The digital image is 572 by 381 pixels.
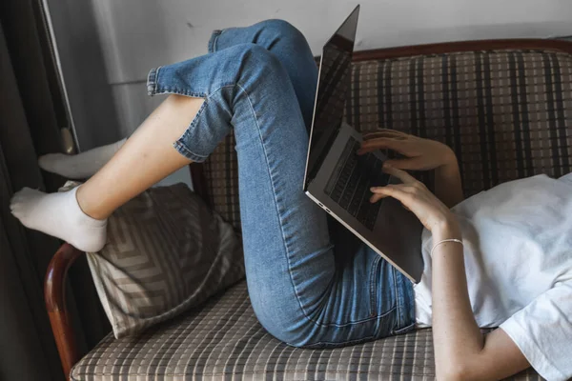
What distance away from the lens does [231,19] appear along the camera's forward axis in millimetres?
1716

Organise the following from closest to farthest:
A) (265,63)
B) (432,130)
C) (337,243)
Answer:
1. (265,63)
2. (337,243)
3. (432,130)

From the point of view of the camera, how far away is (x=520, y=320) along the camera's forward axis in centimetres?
90

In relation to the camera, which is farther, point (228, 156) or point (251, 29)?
point (228, 156)

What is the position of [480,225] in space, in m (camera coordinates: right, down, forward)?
(0.36, 0.06, 1.09)

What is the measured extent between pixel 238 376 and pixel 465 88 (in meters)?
0.88

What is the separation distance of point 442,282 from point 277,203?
0.31 m

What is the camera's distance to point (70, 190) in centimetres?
121

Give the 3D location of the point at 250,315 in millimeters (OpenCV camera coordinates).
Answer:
(-77, 271, 1276)

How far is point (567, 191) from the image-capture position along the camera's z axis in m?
1.09

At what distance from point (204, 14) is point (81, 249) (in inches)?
34.2

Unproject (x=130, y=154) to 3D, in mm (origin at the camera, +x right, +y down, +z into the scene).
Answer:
(-277, -63, 1050)

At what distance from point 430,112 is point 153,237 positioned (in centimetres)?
74

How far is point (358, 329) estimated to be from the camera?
43.8 inches

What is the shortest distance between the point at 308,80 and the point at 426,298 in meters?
0.49

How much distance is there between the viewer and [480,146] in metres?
1.45

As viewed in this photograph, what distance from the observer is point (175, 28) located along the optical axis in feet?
5.76

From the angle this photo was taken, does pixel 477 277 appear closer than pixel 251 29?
Yes

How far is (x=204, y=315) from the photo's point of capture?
1277 mm

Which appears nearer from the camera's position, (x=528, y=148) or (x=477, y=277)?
(x=477, y=277)

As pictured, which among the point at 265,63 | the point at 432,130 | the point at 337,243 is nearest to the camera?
the point at 265,63

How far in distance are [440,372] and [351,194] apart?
13.2 inches

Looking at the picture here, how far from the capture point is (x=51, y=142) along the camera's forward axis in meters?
1.44
